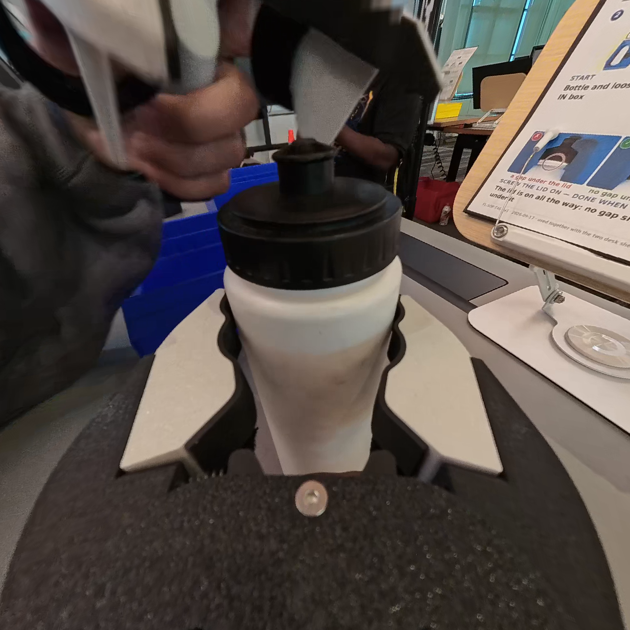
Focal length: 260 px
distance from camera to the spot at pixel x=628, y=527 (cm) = 18
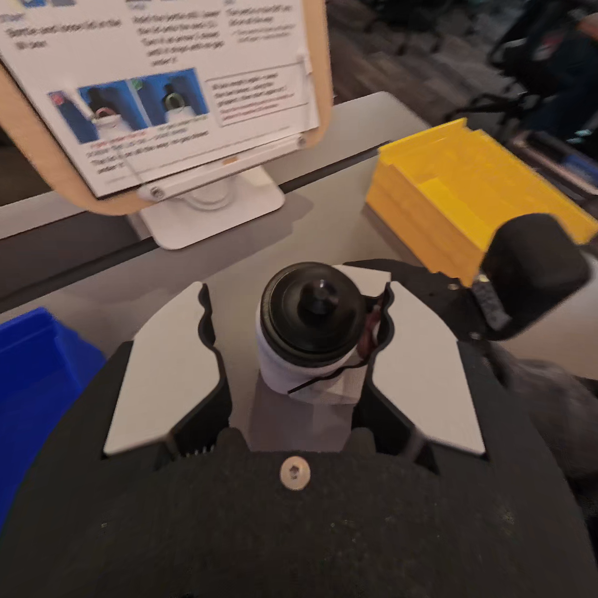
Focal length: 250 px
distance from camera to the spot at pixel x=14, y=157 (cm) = 126
